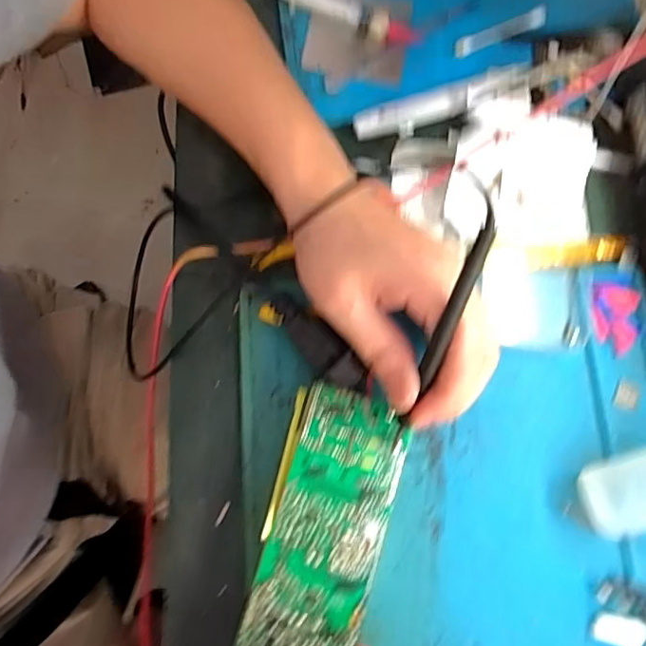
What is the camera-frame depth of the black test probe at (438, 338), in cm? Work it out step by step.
Opposite edges: (493, 210), (394, 443)
Actual span parallel to the image plane ≈ 11.5 cm
Apparent span = √((493 − 394)² + (443 − 210)²) = 253 px
Focal length ≈ 540 px
Distance from the camera = focal length × actual span ÷ apparent span = 540 × 11.5 ÷ 253 = 24.5 cm
